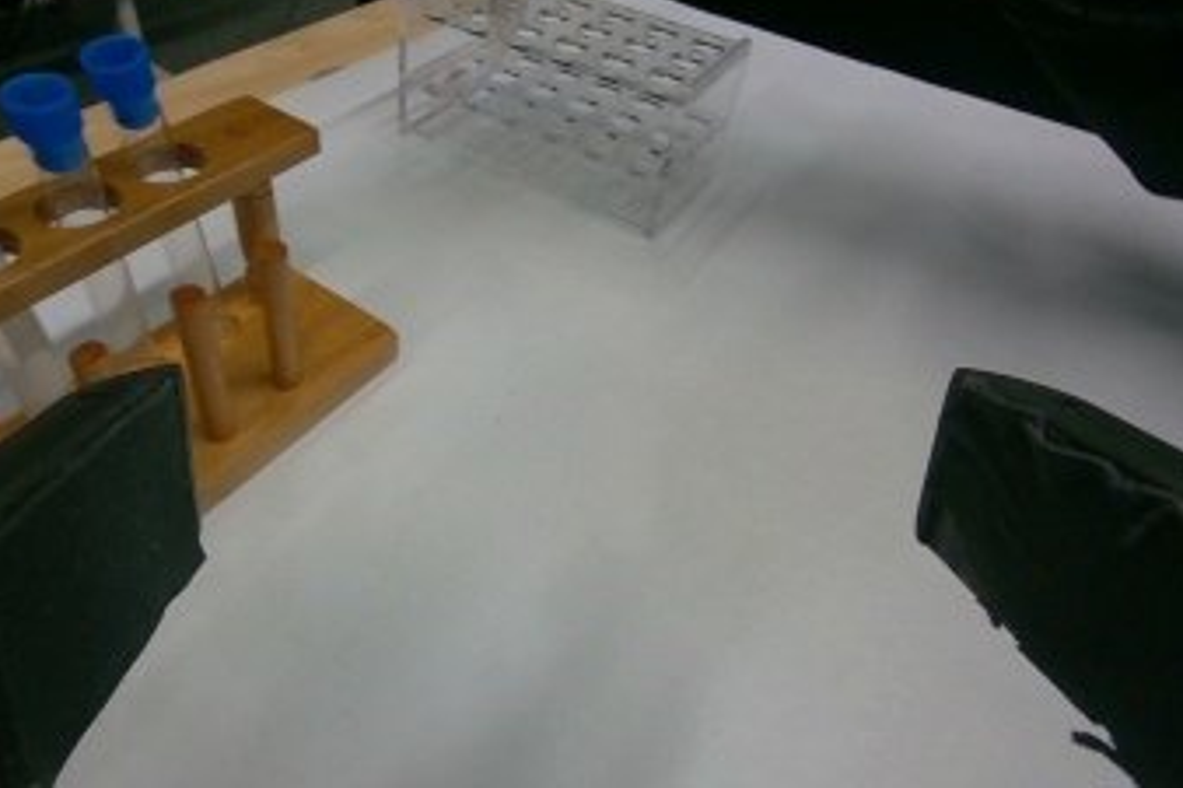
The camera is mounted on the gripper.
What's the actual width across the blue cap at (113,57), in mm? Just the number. 14
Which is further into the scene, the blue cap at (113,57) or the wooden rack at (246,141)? wooden rack
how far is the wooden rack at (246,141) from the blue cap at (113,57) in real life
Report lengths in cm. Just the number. 5
